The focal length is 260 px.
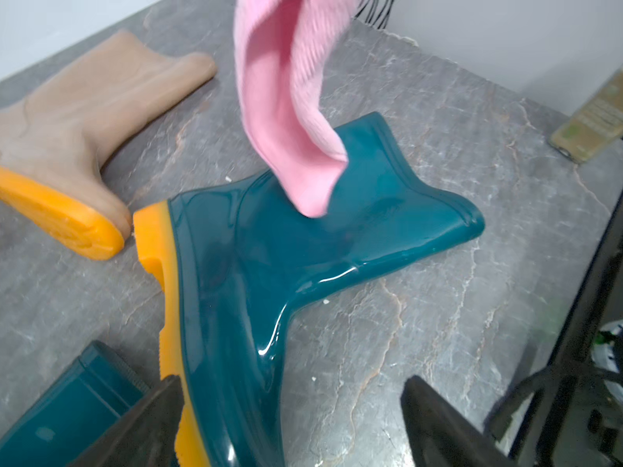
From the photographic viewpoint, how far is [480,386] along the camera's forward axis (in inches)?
8.25

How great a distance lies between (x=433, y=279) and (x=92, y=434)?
0.937ft

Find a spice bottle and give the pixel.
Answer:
[609, 104]

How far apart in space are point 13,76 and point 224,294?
1.643 feet

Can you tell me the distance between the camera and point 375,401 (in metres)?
0.201

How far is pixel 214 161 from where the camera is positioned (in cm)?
29.7

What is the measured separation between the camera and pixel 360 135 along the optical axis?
29.6cm

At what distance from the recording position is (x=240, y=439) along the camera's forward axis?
0.122 meters

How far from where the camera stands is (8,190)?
0.171 metres

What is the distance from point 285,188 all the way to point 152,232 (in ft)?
0.348

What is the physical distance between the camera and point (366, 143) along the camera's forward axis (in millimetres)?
294

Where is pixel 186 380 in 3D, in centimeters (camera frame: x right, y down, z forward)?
(-6.5, 7.1, 13.0)

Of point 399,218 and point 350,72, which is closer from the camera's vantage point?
point 399,218

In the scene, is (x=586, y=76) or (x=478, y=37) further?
(x=478, y=37)

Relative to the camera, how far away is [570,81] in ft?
1.222

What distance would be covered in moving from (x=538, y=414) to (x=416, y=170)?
0.220 m

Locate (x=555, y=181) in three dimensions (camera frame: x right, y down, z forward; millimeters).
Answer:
(260, -52, 300)

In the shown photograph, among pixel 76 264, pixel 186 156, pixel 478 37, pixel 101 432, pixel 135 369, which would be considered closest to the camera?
pixel 101 432
